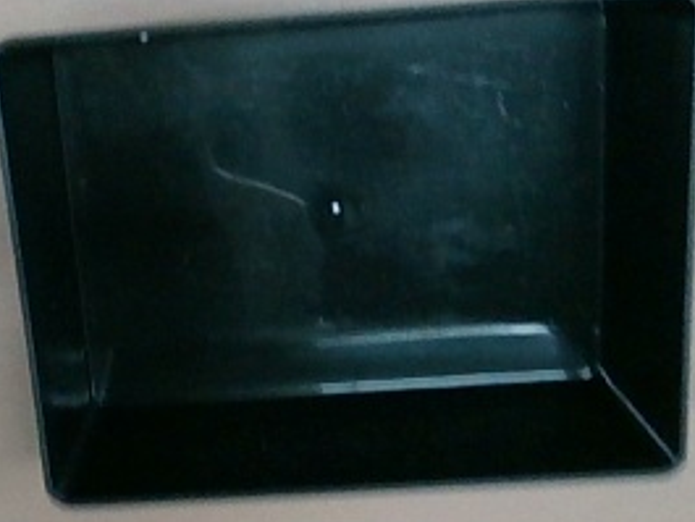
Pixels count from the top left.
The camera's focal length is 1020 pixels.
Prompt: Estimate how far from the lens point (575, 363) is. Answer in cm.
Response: 61.4 centimetres

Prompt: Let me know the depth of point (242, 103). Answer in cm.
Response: 55.4 centimetres

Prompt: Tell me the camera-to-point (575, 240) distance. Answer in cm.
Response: 59.3 centimetres

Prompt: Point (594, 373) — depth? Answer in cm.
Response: 61.1 centimetres

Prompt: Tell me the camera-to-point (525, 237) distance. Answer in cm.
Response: 59.0 centimetres

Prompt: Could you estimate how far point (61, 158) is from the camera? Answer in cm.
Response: 55.4 centimetres

